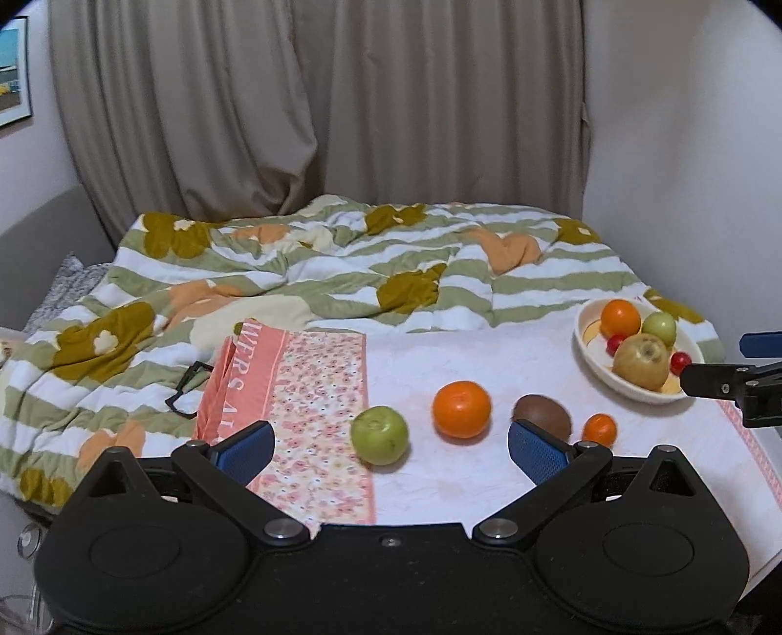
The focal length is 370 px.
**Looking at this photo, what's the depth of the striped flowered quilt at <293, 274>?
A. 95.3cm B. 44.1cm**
A. 95.3cm

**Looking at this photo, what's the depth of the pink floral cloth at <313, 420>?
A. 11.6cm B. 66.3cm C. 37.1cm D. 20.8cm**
C. 37.1cm

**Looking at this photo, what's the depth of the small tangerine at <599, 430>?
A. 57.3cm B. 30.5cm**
B. 30.5cm

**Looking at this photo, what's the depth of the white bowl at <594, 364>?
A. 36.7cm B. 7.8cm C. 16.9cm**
A. 36.7cm

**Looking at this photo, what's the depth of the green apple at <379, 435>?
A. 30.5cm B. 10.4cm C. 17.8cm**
A. 30.5cm

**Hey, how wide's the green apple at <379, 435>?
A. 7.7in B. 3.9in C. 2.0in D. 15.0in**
C. 2.0in

